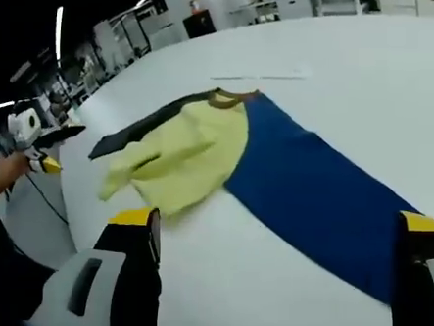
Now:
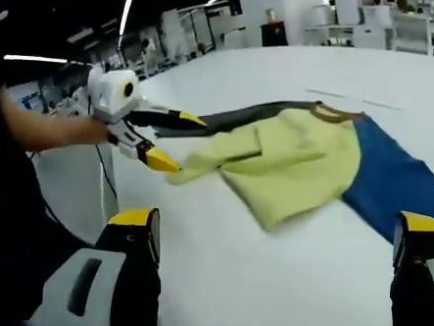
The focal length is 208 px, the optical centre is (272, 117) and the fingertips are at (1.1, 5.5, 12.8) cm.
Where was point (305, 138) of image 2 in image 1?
[197, 131]
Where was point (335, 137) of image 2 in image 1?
[225, 124]
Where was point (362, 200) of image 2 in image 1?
[245, 186]
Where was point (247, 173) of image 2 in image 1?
[151, 177]
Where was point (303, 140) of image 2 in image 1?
[195, 133]
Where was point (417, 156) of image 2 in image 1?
[311, 128]
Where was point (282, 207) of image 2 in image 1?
[173, 205]
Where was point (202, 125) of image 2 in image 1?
[118, 138]
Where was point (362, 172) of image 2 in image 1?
[247, 155]
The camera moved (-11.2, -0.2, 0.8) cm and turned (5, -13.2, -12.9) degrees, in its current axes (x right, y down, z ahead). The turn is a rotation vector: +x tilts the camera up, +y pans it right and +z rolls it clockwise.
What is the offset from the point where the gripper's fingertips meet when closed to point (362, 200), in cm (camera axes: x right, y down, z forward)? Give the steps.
Match in image 1: (245, 186)
Lens distortion: too large to triangulate
Depth ≈ 23.1 cm
Right of the camera ≈ 11.4 cm
Down from the camera ≈ 10.5 cm
From the fingertips = (right, down, depth) − fingertips = (11.4, 10.5, 23.1) − (1.1, 5.5, 12.8) = (10.3, 5.0, 10.3) cm
Between the fingers? no
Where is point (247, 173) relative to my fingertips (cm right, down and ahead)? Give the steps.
Match in image 1: (151, 177)
Lens distortion: too large to triangulate
Depth ≈ 31.4 cm
Right of the camera ≈ -3.9 cm
Down from the camera ≈ 8.7 cm
From the fingertips = (right, down, depth) − fingertips = (-3.9, 8.7, 31.4) − (1.1, 5.5, 12.8) = (-5.0, 3.2, 18.6) cm
Between the fingers? no
